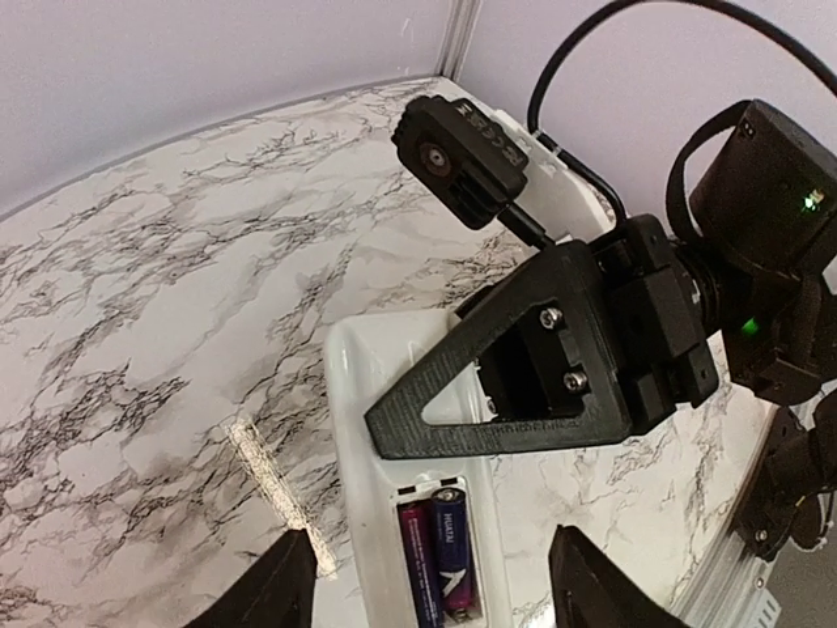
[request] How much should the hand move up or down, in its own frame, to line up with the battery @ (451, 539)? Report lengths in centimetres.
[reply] 2.4 cm down
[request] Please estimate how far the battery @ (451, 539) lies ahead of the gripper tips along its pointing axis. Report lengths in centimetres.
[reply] 2.2 cm
